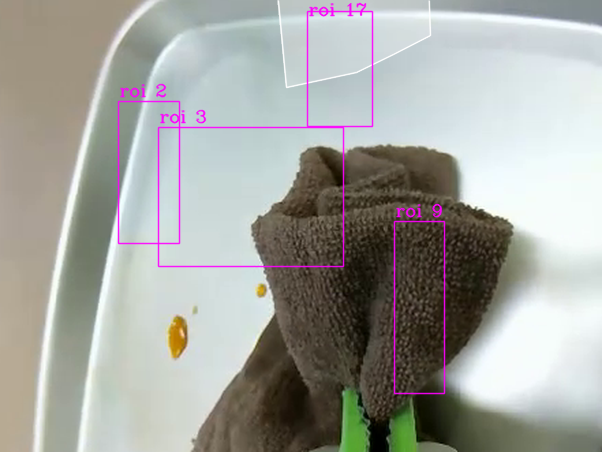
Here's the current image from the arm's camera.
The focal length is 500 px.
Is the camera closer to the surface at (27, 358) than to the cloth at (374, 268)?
No
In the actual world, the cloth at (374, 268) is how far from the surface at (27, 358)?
297 mm
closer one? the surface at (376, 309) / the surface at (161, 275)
The surface at (376, 309)
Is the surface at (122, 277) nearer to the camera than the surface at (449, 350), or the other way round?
The surface at (449, 350)
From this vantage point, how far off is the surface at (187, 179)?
251 mm
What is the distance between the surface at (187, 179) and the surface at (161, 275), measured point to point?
51 mm
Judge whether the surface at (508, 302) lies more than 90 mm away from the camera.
Yes
